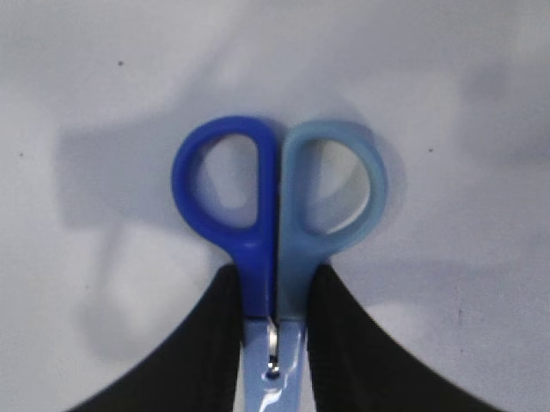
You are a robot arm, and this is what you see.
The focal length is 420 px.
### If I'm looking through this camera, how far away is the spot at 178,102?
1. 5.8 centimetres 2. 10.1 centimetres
2.

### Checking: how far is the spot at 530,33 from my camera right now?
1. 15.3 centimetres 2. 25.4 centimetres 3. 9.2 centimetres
3.

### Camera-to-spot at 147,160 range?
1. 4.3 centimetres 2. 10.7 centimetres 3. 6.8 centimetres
2.

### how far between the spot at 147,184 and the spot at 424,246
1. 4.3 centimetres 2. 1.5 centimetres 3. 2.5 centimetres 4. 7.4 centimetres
4.

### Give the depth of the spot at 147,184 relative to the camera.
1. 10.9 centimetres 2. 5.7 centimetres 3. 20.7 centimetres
1.

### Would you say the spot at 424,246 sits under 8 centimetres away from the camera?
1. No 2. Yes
1.

